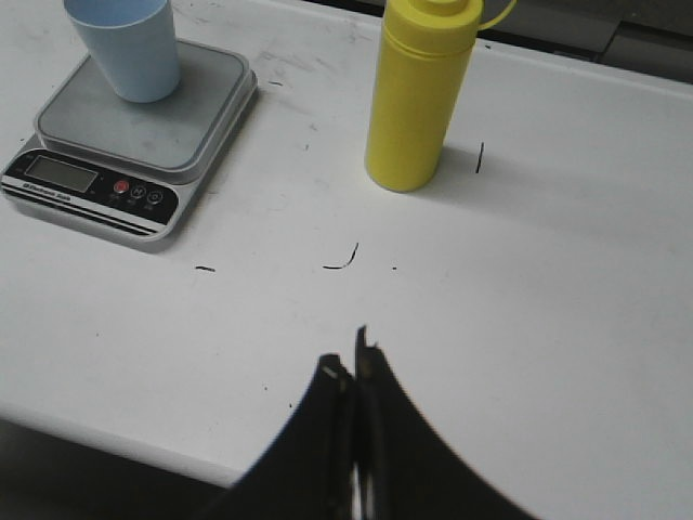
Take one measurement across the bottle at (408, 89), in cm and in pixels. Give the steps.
True size: about 5.7 cm
Opposite edges: (376, 84), (455, 98)
Size in pixels = sqrt((455 - 376)^2 + (98 - 84)^2) = 80 px
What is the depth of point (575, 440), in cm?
35.9
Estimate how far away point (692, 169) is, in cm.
49.2
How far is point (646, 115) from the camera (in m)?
0.525
